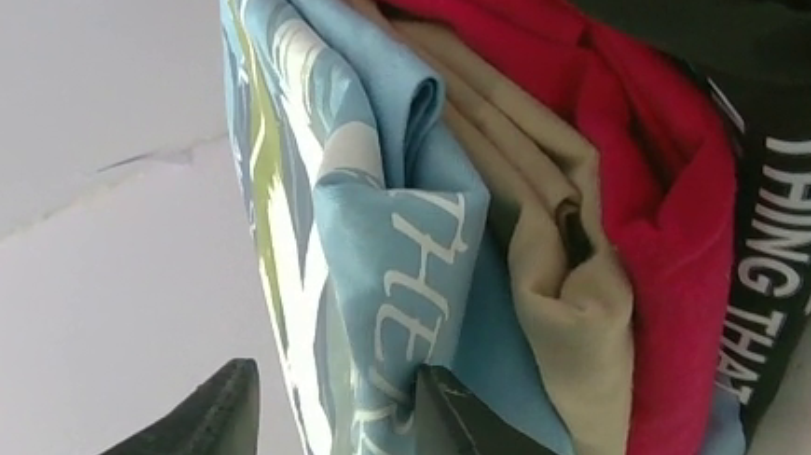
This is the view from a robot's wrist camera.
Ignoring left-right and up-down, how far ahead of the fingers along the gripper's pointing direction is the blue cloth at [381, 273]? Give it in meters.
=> 0.009 meters ahead.
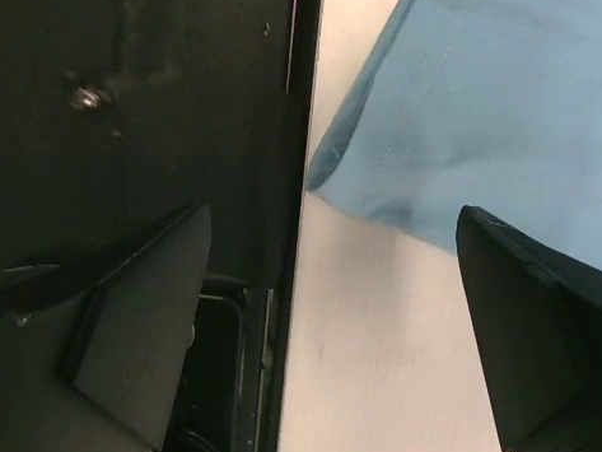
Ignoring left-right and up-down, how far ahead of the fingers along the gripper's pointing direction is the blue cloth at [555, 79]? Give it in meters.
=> 0.065 meters ahead.
